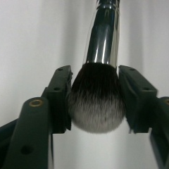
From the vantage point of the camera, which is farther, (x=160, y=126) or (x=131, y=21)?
(x=131, y=21)

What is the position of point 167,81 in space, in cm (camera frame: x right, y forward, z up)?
(11.8, 21.4, 0.4)

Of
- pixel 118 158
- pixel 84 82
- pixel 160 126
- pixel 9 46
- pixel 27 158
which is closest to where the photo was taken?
pixel 27 158

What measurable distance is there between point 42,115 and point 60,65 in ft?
0.517

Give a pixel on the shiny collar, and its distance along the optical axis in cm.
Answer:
(103, 39), 10.6 cm

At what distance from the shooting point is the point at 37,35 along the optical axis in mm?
231

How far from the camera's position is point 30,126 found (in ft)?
0.204

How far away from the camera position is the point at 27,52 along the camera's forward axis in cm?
22.5

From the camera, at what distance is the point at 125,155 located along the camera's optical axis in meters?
0.193

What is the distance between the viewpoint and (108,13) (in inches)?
4.57

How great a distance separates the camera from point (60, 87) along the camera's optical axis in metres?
0.084

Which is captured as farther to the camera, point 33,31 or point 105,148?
point 33,31

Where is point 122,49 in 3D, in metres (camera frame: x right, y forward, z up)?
(0.057, 0.226, 0.051)

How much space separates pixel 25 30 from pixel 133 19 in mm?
169

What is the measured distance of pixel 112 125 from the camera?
8.8 centimetres

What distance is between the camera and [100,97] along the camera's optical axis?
0.294 feet

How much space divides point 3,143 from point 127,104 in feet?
0.222

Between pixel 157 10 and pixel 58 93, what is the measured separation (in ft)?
0.783
